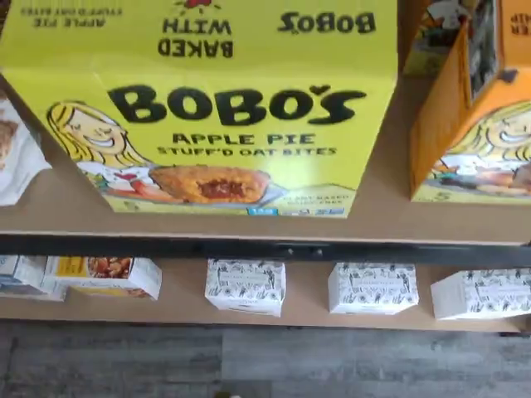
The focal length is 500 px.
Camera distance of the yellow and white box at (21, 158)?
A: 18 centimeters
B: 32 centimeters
B
